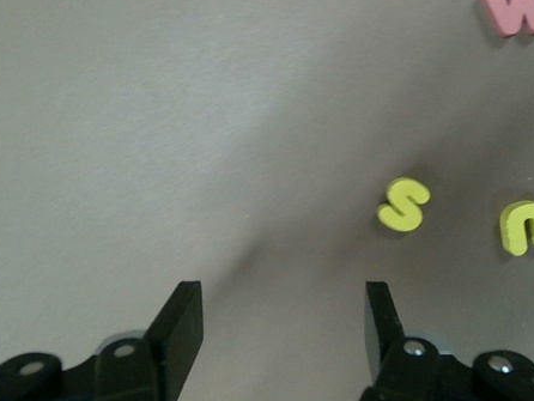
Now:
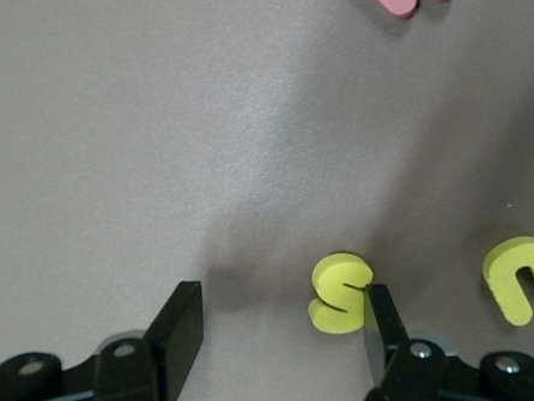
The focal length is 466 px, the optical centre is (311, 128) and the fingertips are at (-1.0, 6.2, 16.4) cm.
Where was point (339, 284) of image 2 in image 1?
[403, 195]
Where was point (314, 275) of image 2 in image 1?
[387, 186]
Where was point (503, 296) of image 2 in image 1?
[512, 233]
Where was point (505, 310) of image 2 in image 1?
[511, 243]
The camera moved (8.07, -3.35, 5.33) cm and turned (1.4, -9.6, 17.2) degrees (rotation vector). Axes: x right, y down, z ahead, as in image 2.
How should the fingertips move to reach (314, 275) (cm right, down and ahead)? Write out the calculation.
In image 1: (387, 186)
Lens distortion: small
With the camera's turn undone = (387, 186) rotated by (-1.4, 9.6, -17.2) degrees = (486, 162)
Disparity in x = 486 - 314 = 172 px
Pixels from centre = 486 - 311 = 175 px
Depth = (focal length * move right - pixels from centre * move ahead) / disparity = (466 * 8.07 - 175 * 5.33) / 172 = (3760.62 - 932.75) / 172 = 2827.87 / 172 = 16.4 cm
Right of the camera = (x - centre x) * depth / focal length = (314 - 311) * 16.4 / 466 = 0.1 cm
Down from the camera = (y - centre y) * depth / focal length = (275 - 128) * 16.4 / 466 = 5.2 cm
From the fingertips = (right, down, depth) - fingertips = (0.1, 5.2, 16.4) - (-1.0, 6.2, 16.4) = (1.1, -1.0, 0.0) cm
Between the fingers? yes
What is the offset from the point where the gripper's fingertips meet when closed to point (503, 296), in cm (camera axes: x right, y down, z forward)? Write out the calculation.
In image 1: (512, 233)
Lens distortion: small
With the camera's turn undone = (512, 233) rotated by (-1.4, 9.6, -17.2) degrees = (640, 172)
Disparity in x = 640 - 503 = 137 px
Pixels from centre = 640 - 311 = 329 px
Depth = (focal length * move right - pixels from centre * move ahead) / disparity = (466 * 8.07 - 329 * 5.33) / 137 = (3760.62 - 1753.57) / 137 = 2007.05 / 137 = 14.7 cm
Right of the camera = (x - centre x) * depth / focal length = (503 - 311) * 14.7 / 466 = 6.1 cm
Down from the camera = (y - centre y) * depth / focal length = (296 - 128) * 14.7 / 466 = 5.3 cm
From the fingertips = (right, down, depth) - fingertips = (6.1, 5.3, 14.7) - (-1.0, 6.2, 16.4) = (7.1, -0.9, -1.7) cm
Between the fingers? no
